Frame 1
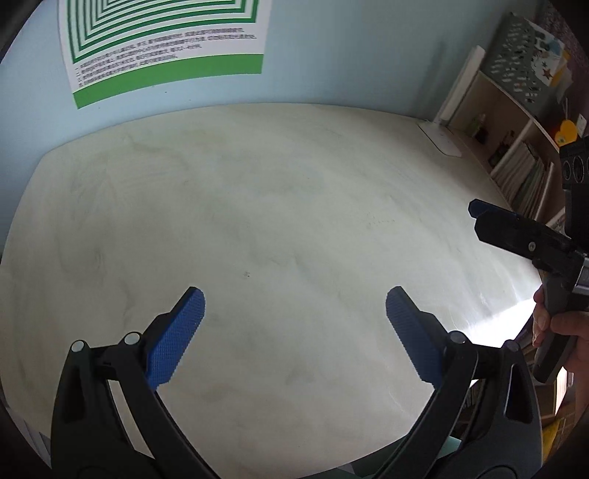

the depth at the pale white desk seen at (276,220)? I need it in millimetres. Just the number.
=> 300
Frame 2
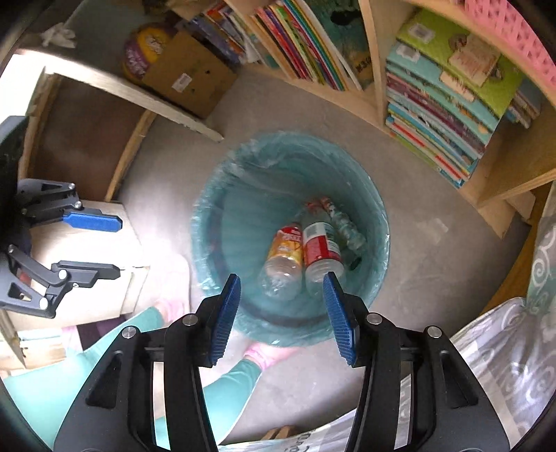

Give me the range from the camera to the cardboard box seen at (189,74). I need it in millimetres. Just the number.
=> 488
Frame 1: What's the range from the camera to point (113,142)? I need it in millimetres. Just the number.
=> 345
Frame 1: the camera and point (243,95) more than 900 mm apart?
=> no
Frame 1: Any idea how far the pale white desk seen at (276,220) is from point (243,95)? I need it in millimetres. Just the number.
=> 357
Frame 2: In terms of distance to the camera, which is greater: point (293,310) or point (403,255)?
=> point (403,255)
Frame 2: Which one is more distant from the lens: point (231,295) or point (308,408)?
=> point (308,408)
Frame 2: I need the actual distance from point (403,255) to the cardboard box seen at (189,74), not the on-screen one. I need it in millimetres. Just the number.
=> 754
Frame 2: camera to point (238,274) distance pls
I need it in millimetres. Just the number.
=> 316
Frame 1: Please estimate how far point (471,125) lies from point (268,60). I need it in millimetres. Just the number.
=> 810
